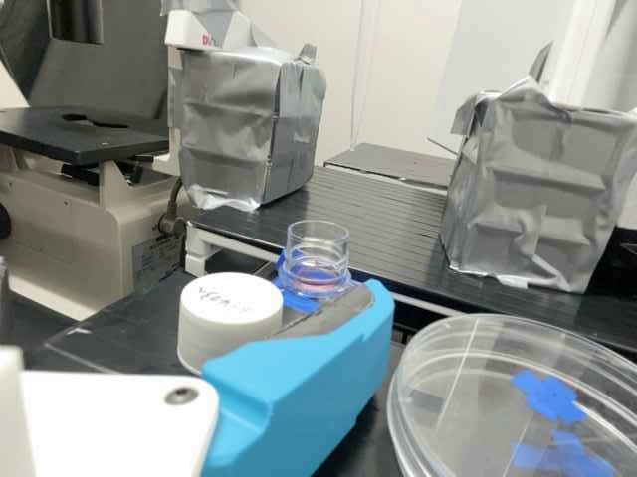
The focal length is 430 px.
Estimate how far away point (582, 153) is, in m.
0.256
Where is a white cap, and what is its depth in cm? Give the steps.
Pixel: (230, 319)
Edges: (177, 335), (275, 286)
Size in the image = √((275 − 177)² + (335 − 286)²) = 110 px
Physical size ≈ 4.1 cm
Distance from the camera = focal length × physical size ÷ size in the image = 430 × 4.1 ÷ 110 = 16.0 cm
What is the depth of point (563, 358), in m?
0.155
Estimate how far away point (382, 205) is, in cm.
41.7
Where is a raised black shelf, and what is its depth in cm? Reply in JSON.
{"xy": [383, 234], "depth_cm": 34.2}
